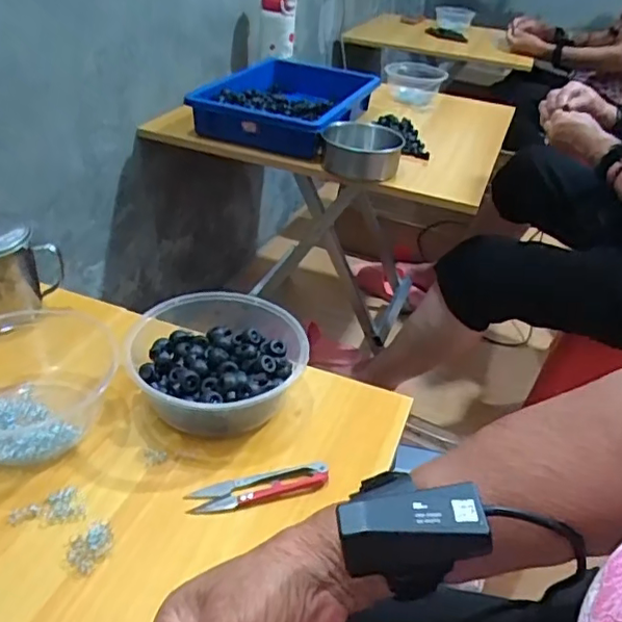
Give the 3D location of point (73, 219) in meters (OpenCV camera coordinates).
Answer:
(-0.380, -0.146, 0.962)

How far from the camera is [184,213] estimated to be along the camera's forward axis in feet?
3.94

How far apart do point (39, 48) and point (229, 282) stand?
855mm

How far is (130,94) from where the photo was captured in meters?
1.01

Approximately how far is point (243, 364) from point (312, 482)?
107 mm

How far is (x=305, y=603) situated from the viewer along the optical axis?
1.000 ft

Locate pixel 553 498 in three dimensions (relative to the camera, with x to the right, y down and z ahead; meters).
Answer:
(0.122, 0.095, 0.303)

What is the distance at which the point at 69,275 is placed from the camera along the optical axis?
100.7 centimetres

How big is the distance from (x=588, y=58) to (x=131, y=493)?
6.112ft

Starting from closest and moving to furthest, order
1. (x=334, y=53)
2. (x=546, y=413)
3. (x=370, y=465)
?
(x=546, y=413), (x=370, y=465), (x=334, y=53)

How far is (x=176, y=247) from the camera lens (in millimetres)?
1267

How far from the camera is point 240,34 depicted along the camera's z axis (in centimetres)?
122.3

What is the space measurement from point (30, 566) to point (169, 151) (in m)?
0.79

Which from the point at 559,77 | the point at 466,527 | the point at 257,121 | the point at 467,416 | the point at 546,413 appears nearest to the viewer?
the point at 466,527

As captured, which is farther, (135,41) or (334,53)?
(334,53)

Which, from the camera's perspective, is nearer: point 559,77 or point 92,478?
point 92,478

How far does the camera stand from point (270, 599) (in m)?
0.30

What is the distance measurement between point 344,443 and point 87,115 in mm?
666

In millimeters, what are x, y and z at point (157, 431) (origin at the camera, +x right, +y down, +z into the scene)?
(-120, 94, 470)

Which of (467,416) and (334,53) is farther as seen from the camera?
(334,53)

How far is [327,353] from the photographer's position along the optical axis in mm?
1361

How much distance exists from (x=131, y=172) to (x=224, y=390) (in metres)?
0.71

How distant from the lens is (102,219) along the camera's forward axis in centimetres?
102.4
